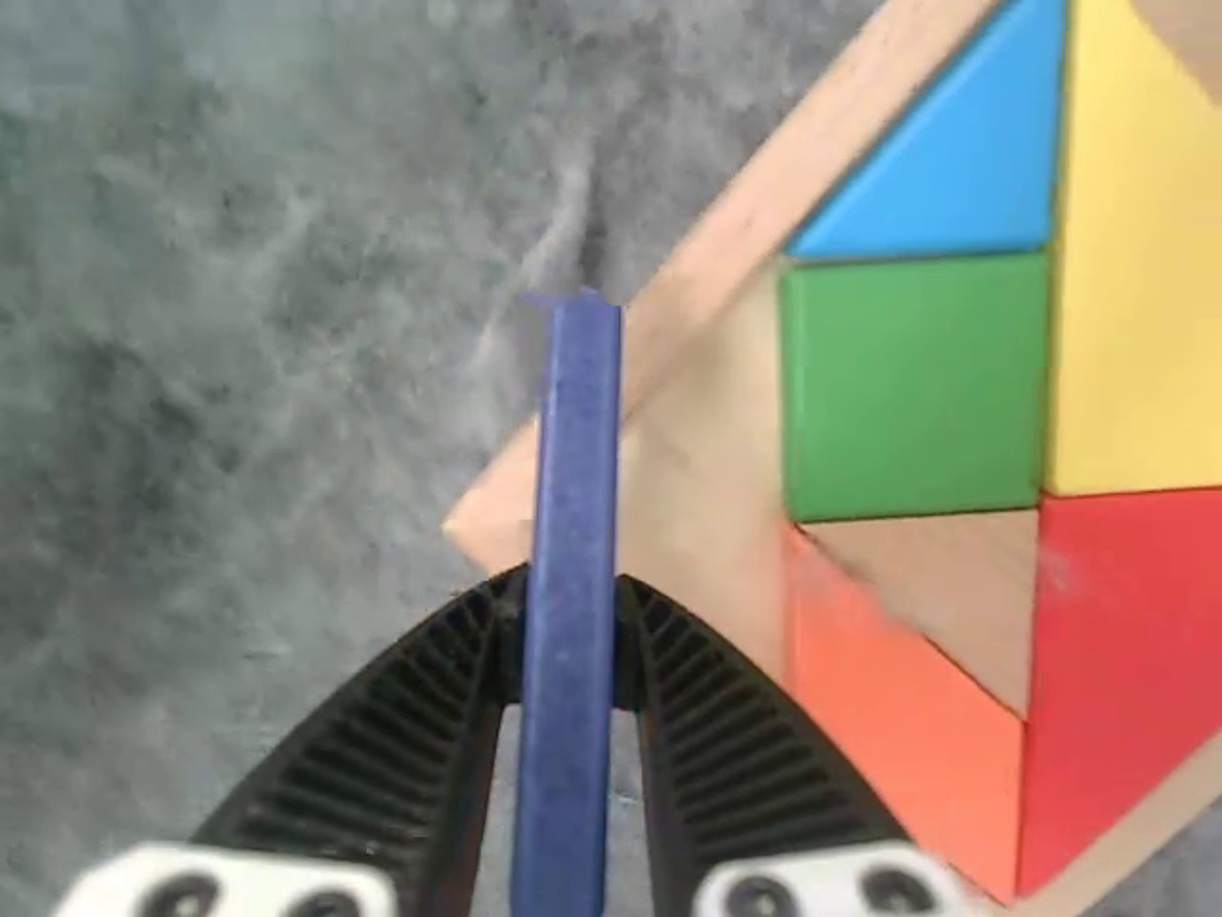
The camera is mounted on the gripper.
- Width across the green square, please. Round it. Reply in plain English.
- About 4 cm.
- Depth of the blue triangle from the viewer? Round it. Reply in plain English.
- Estimated at 12 cm.
